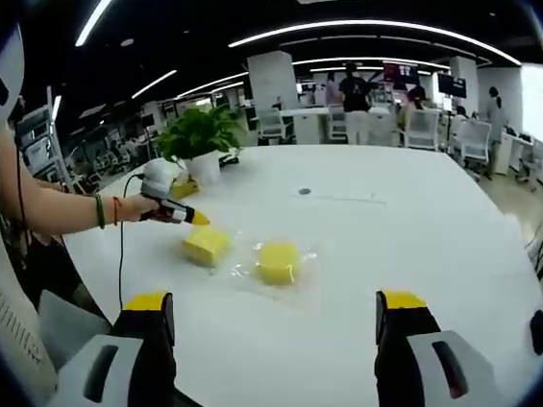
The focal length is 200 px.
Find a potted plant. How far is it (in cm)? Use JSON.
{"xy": [192, 139], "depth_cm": 66.4}
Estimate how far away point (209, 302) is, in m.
0.324
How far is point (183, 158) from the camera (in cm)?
76.8
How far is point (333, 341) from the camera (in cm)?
23.3
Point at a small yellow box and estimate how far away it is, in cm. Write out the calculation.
Location: (278, 257)
Edges: (258, 262), (300, 265)
Size in pixels = √((300 − 258)² + (265 − 262)²) = 42 px
True size ≈ 7.5 cm
Depth = focal length × true size / size in pixels = 200 × 7.5 / 42 = 35.7 cm
